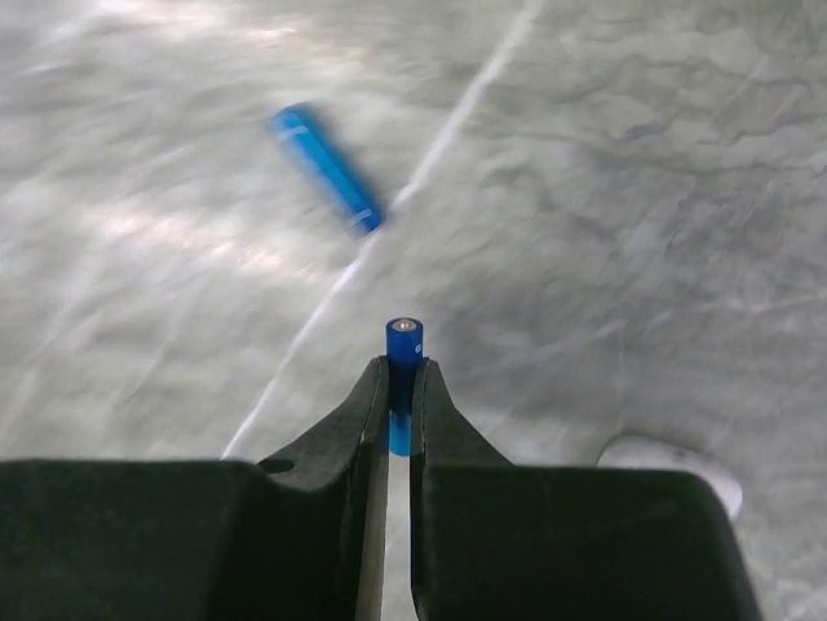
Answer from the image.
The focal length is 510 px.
The physical width of the blue battery at <297, 130> comes out to 12 millimeters.
A ruler laid along the blue battery at <297, 130> would read about 43 millimeters.
